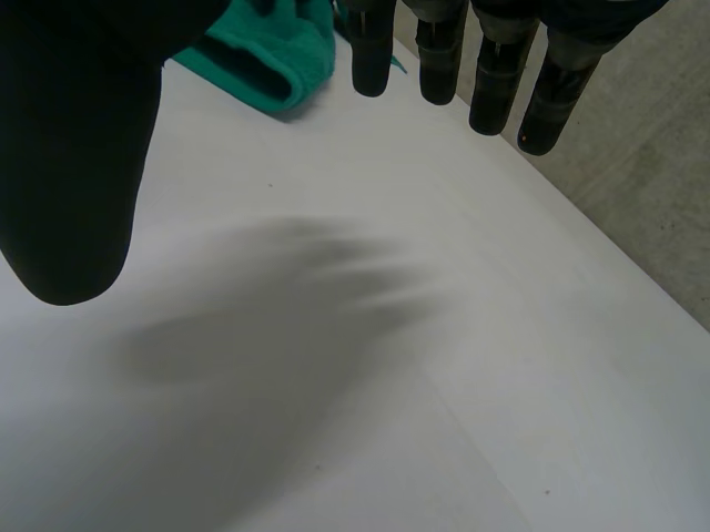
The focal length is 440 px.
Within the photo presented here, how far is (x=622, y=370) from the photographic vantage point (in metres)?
0.324

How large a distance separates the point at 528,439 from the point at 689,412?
21.6cm

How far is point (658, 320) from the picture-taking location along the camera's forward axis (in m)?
0.468

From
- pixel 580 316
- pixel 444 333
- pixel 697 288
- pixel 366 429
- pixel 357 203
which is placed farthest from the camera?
pixel 697 288

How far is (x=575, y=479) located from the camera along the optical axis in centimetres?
21.0

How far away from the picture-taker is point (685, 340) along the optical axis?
0.469 m

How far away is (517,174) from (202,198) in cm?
49.6

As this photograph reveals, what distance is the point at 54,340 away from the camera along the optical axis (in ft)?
0.430

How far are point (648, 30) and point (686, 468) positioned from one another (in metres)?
0.570

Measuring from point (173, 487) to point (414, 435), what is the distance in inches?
3.70

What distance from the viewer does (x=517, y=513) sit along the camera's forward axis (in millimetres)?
177

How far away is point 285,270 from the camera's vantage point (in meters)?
0.205

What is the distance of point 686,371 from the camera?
396 mm

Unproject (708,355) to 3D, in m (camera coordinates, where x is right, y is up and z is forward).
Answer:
(0.396, -0.103, 0.480)

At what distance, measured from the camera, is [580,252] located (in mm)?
486

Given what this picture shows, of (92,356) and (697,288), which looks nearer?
(92,356)

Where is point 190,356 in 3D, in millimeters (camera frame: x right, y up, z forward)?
(-55, -32, 150)

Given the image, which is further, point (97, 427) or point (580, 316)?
point (580, 316)

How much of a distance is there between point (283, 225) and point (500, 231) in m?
0.236

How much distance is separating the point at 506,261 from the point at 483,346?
0.126 metres

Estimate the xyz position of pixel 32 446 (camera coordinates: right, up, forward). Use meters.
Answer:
(-0.083, -0.048, 0.112)

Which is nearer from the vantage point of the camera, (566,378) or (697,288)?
(566,378)

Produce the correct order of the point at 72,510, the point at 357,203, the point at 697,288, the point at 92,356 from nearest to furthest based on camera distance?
the point at 72,510 < the point at 92,356 < the point at 357,203 < the point at 697,288
